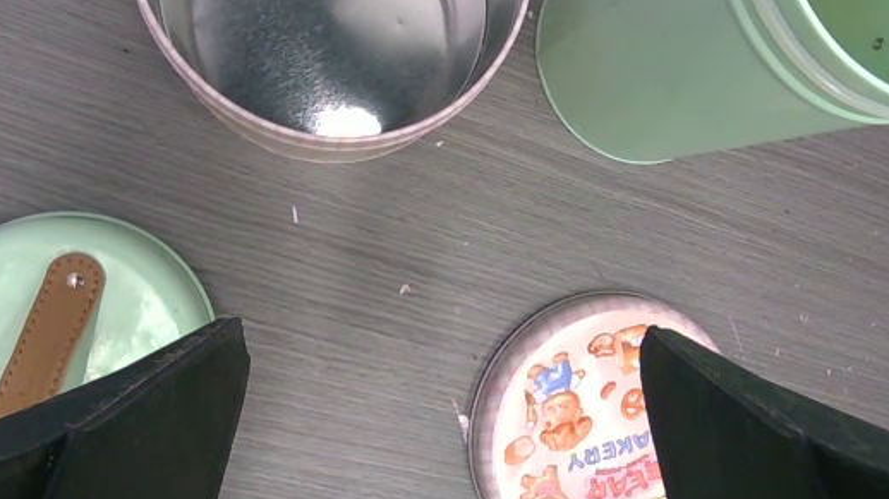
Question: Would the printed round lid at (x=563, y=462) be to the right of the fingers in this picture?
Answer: yes

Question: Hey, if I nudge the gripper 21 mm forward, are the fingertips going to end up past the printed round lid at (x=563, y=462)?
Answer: no

